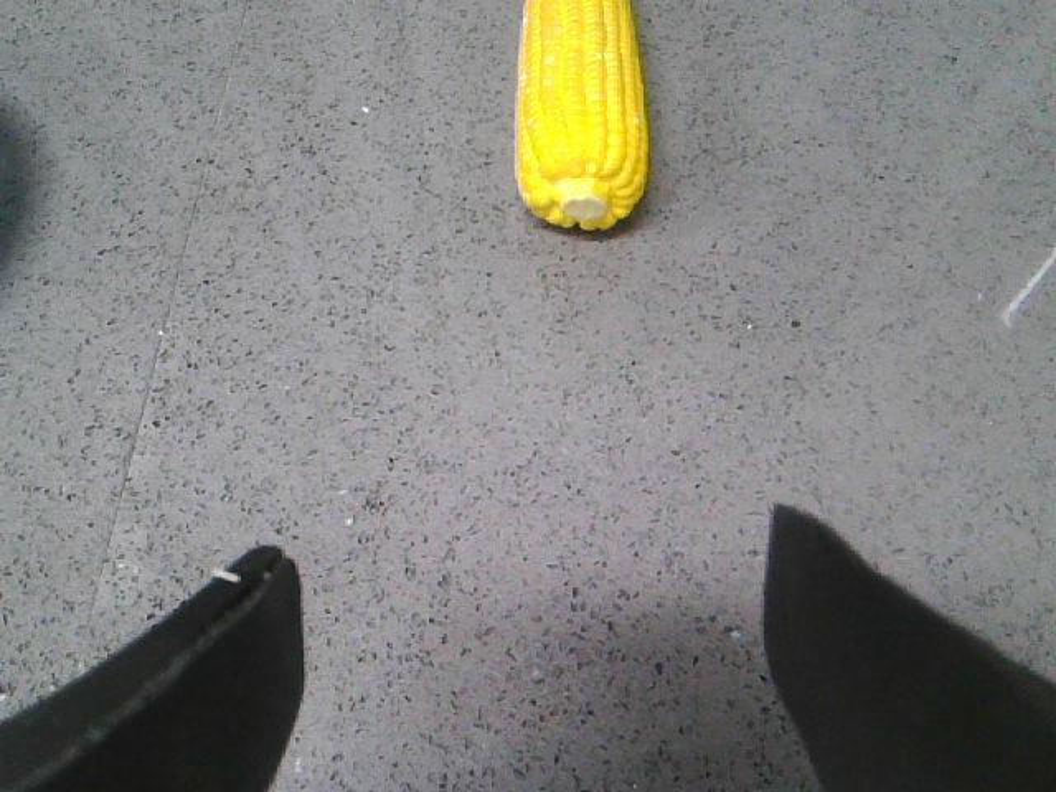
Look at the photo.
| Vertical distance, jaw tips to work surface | 141 mm |
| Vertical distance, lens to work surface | 258 mm |
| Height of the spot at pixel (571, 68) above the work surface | 45 mm |
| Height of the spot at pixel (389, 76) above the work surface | 0 mm |
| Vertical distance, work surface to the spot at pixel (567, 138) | 42 mm |
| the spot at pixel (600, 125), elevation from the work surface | 44 mm |
